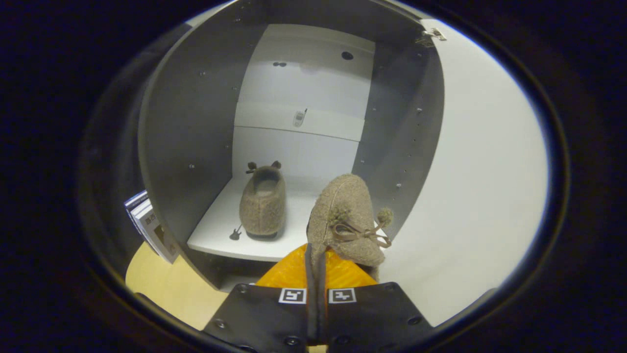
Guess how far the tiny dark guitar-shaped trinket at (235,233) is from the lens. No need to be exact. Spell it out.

two hundred one millimetres

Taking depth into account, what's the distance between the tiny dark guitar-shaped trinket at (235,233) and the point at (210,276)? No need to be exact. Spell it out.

one hundred forty-nine millimetres

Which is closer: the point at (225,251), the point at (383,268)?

the point at (225,251)

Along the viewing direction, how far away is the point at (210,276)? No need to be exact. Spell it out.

two hundred four millimetres

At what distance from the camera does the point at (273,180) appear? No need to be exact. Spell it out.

three hundred one millimetres

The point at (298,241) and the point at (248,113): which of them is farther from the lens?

the point at (248,113)

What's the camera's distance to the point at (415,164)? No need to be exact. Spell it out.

two hundred sixteen millimetres

